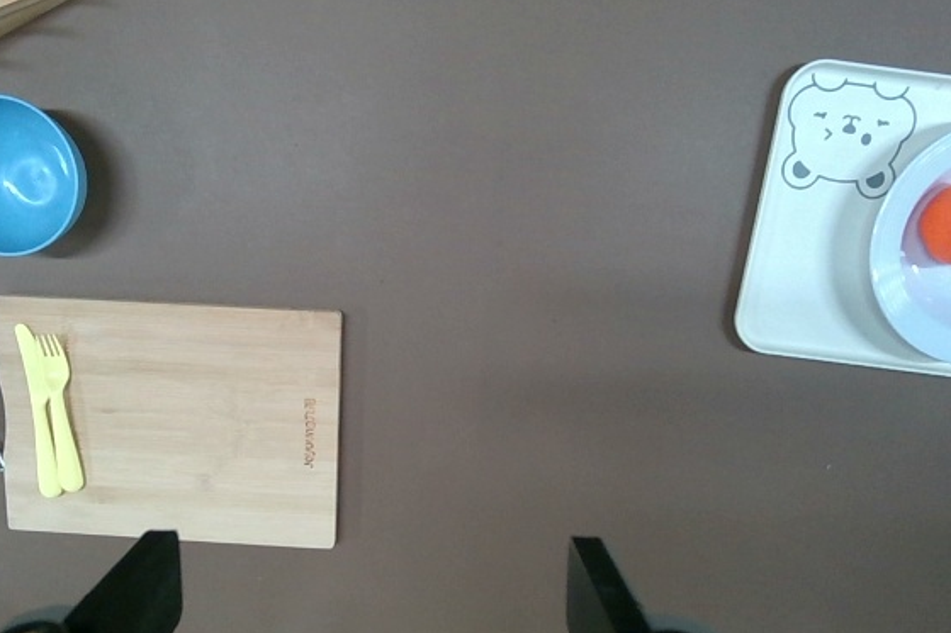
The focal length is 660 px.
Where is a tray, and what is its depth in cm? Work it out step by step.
Position in the image: (855, 121)
Edges: (842, 361), (879, 67)
Apparent size = √((879 - 842)² + (361 - 67)²) = 296 px
Real size ≈ 26.8 cm
Depth = focal length × real size / apparent size = 660 × 26.8 / 296 = 59.8 cm
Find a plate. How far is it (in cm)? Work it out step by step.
Position in the image: (911, 282)
Edges: (911, 162), (911, 343)
Apparent size = 343 - 162 = 181 px
Real size ≈ 16.8 cm
Depth = focal length × real size / apparent size = 660 × 16.8 / 181 = 61.3 cm
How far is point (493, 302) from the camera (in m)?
0.623
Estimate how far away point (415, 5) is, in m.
0.578
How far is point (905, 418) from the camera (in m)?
0.636
